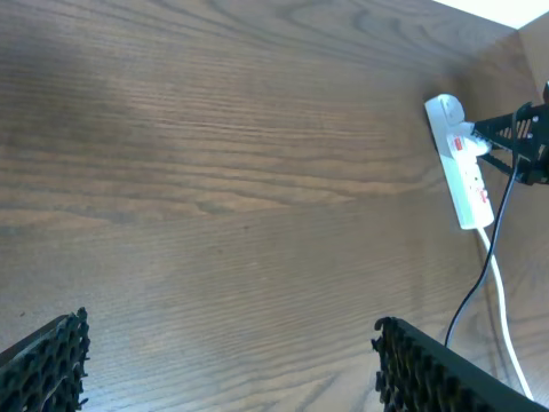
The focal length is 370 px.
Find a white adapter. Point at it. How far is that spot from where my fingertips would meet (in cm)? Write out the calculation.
Where the fingertips would meet: at (238, 338), depth ≈ 9.5 cm
White adapter: at (461, 147), depth ≈ 52.8 cm
Ahead = object depth − fingertip depth = 52.8 − 9.5 = 43.3 cm
Right of the fingertips ≈ 31.5 cm
Down from the fingertips ≈ -11.9 cm
Total distance = √(ahead² + right² + down²) = √(43.3² + 31.5² + (-11.9)²) = 54.9 cm
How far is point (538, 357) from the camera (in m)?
0.568
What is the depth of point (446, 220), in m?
0.536
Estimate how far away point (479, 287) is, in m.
0.532
